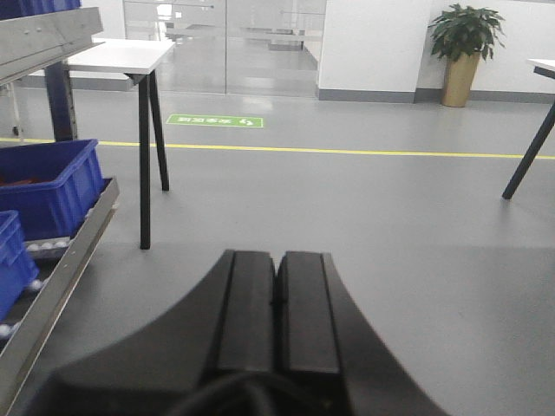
(1) What's the camera's distance to the shelf at pixel [60, 268]?
[A] 0.71 meters
[B] 1.03 meters
[C] 0.33 meters
[D] 0.48 meters
Solution: B
(2) Estimate how far from the lens the surface at [443, 256] is.
[A] 1.07 meters
[B] 1.81 meters
Solution: B
(3) dist the surface at [323, 393] to the shelf at pixel [60, 268]?
[A] 5.11 meters
[B] 11.05 meters
[C] 1.09 meters
[D] 2.36 meters
Solution: C
(4) What distance is there between the surface at [443, 256] and the surface at [241, 181]?
[A] 0.54 meters
[B] 1.13 meters
Solution: B
(5) Tell me if the surface at [241, 181] is nearer to the camera than 1 meter.
[A] Yes
[B] No
Solution: B
(6) distance from camera to the surface at [450, 237]?
[A] 3.03 meters
[B] 7.22 meters
[C] 1.97 meters
[D] 4.68 meters
Solution: C
